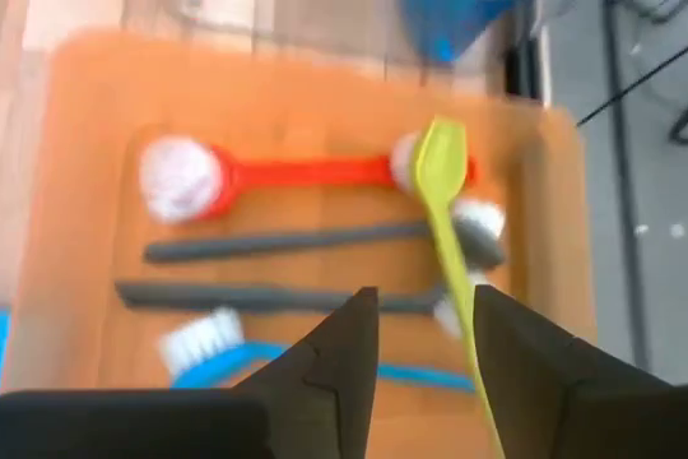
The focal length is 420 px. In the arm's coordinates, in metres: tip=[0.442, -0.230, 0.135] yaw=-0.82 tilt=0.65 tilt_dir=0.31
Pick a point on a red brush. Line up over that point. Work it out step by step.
Red brush: at (306, 168)
Where the gripper would land: (333, 314)
Error right in the image ≈ -0.020 m
Error up in the image ≈ 0.081 m
Image right, in the arm's axes = (cos(yaw), sin(yaw)) = (cos(-0.82), sin(-0.82)) = (0.682, -0.731)
Image up, in the arm's axes = (-sin(yaw), cos(yaw)) = (0.731, 0.682)
Move = error right × image right + error up × image up = -0.020 × (0.682, -0.731) + 0.081 × (0.731, 0.682) = (0.046, 0.070) m
Target = tip + move = (0.442, -0.230) + (0.046, 0.070) = (0.488, -0.160) m
Distance to move = √(0.046² + 0.070²) = 0.084 m
Lined up before the move (within 0.02 m)? 0.084 ≥ 0.02, so no
